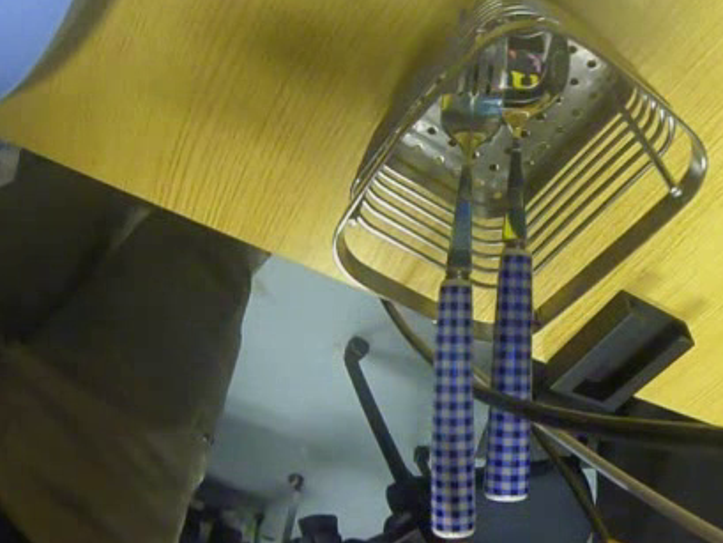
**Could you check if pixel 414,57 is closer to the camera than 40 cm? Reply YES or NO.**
YES

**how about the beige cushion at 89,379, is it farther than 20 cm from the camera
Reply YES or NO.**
YES

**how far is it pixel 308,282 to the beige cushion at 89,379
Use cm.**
~75.1 cm

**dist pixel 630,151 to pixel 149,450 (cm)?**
I get 36.8 cm.

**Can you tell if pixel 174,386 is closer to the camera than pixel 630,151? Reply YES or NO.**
NO

